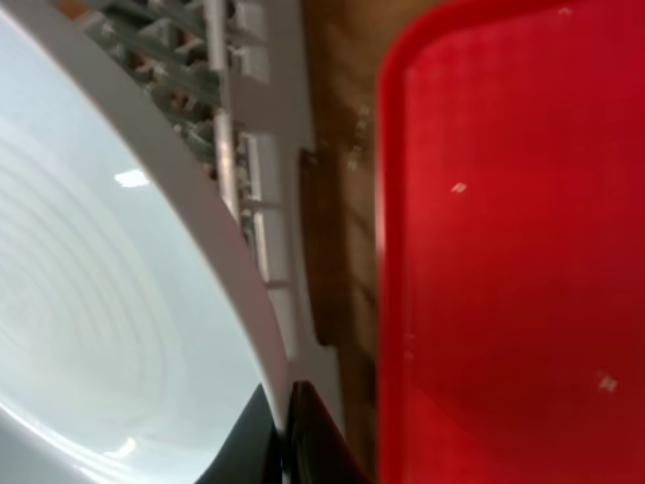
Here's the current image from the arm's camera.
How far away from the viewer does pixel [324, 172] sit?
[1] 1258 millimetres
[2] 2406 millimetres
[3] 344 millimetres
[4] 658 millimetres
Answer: 3
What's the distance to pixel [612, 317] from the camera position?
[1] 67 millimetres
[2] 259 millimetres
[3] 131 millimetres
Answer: 2
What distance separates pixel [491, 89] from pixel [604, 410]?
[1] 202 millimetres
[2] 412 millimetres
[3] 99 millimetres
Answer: 1
